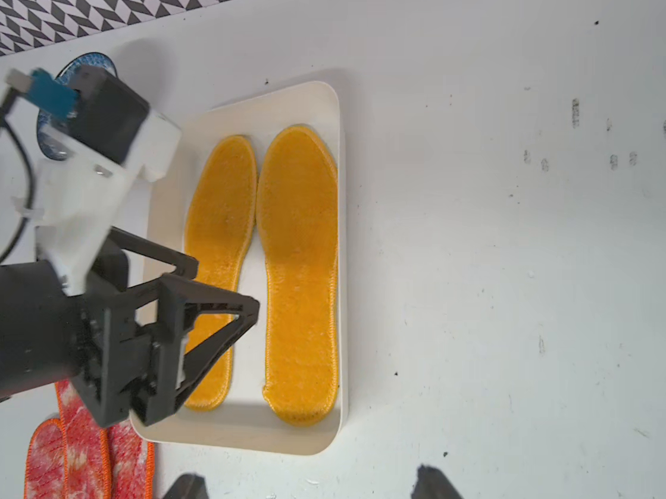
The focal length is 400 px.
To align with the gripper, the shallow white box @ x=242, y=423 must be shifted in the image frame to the right.
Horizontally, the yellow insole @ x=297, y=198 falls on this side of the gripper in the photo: right
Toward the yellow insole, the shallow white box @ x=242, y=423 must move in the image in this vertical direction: up.
